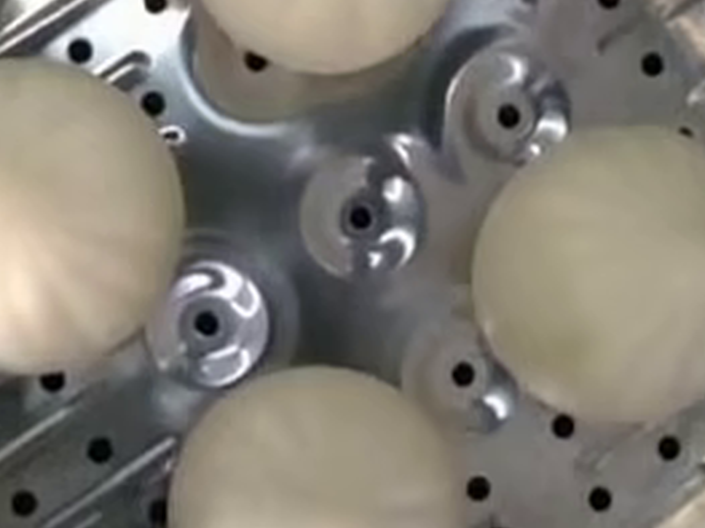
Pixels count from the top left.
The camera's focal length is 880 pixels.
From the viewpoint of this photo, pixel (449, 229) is 0.245 m away.
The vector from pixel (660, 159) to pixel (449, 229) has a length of 0.058 m.
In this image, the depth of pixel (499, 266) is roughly 0.225 m.
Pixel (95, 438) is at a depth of 0.230 m.
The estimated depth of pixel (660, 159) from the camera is 0.212 m.
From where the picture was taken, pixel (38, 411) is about 0.228 m away.
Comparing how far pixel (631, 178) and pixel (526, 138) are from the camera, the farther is pixel (526, 138).
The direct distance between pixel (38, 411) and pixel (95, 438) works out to 0.017 m.
